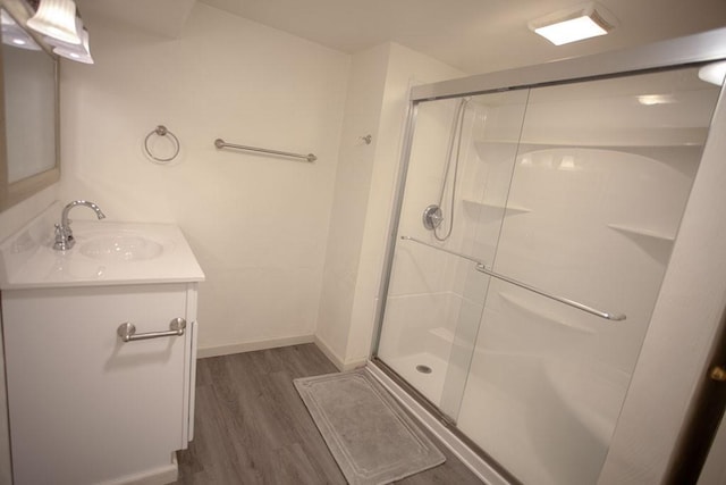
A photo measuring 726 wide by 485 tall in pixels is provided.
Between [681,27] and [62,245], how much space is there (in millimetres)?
2656

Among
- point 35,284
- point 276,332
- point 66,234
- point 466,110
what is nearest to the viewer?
point 35,284

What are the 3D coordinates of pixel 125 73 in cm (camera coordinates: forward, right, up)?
(171, -120, 85)

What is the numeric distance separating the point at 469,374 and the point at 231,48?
234 centimetres

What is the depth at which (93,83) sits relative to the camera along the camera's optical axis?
65.2 inches

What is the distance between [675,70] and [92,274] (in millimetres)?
2053

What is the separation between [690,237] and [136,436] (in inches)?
76.4

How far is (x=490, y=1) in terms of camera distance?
1406 mm

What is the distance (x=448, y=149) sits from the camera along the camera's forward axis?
7.38ft

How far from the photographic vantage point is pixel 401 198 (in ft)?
7.30

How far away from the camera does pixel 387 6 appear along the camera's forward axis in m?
1.56

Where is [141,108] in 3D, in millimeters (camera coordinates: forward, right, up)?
(1777, -1162, 702)

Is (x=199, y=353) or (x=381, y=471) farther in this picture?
(x=199, y=353)

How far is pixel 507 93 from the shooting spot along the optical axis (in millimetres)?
1759

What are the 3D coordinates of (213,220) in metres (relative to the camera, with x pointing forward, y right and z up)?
(2.10, -0.92, 0.13)

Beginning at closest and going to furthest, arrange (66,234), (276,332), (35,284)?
(35,284)
(66,234)
(276,332)

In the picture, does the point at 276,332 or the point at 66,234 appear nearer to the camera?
the point at 66,234

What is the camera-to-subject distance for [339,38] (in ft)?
6.64

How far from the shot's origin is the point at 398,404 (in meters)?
2.06

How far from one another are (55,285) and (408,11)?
1759 millimetres

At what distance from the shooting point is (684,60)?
1.06m

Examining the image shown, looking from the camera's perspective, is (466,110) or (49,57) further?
(466,110)

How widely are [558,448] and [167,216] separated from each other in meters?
2.43
